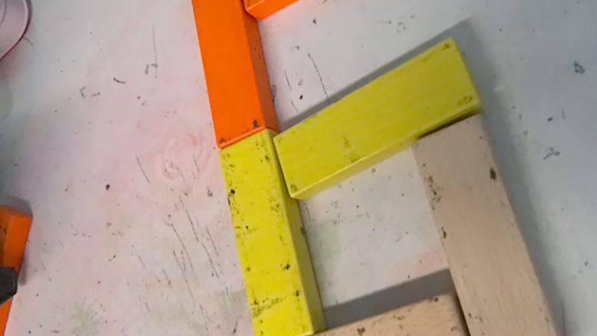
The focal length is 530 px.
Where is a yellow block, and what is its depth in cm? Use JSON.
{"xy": [425, 94], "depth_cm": 21.5}
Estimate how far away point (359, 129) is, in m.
0.227
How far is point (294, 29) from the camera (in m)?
0.265
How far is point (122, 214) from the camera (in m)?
0.303
